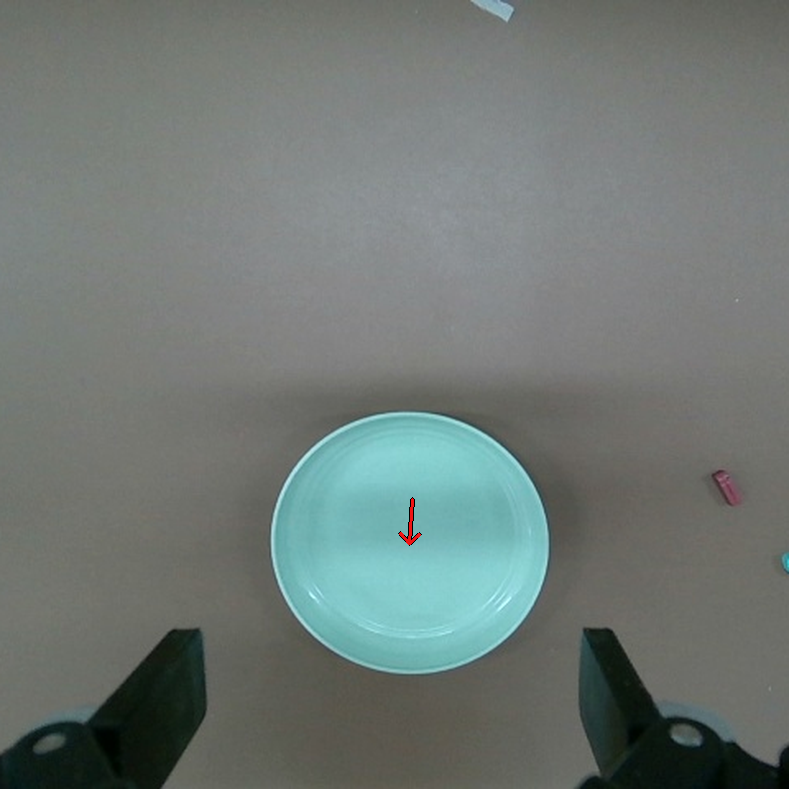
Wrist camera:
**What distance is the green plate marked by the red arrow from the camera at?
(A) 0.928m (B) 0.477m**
B

